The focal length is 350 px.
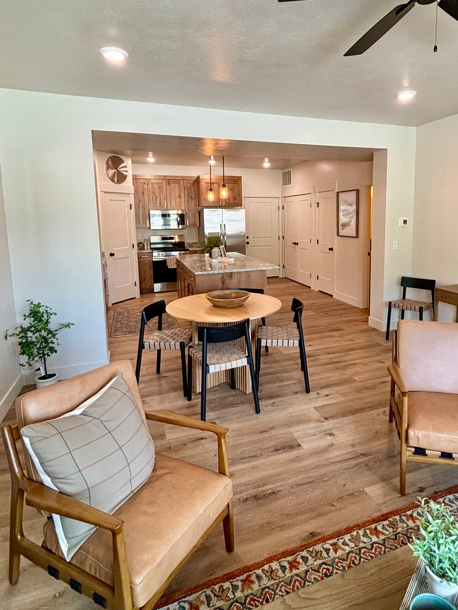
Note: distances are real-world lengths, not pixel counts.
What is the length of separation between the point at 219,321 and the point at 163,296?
4.60m

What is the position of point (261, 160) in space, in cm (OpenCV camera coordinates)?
(67, -293, 667)

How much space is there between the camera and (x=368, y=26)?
1818 mm

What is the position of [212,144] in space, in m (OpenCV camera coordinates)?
(-0.18, -1.85, 3.84)

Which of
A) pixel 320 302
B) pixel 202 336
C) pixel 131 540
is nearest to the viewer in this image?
pixel 131 540

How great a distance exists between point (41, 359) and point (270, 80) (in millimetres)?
3127

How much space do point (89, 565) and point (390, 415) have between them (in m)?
2.07

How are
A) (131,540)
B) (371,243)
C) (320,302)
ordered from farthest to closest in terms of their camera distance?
(320,302) → (371,243) → (131,540)

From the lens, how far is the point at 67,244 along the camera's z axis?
3.51 metres

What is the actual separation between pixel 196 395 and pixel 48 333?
139 centimetres

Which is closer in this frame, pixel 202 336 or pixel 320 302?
pixel 202 336

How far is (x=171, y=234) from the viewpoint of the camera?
7.55m

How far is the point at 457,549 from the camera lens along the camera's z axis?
0.97 meters

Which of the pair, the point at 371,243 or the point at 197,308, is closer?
the point at 197,308

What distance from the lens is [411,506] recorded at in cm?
197

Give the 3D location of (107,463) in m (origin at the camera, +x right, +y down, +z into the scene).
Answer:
(-0.44, 0.57, 1.46)

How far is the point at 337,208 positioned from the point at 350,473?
4.82m

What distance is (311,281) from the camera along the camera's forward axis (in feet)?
24.1

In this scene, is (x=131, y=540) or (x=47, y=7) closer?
(x=131, y=540)

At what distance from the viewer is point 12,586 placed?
1.80 metres

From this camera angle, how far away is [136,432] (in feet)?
5.31

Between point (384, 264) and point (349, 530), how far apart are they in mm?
3498

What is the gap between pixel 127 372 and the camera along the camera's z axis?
1.84 meters
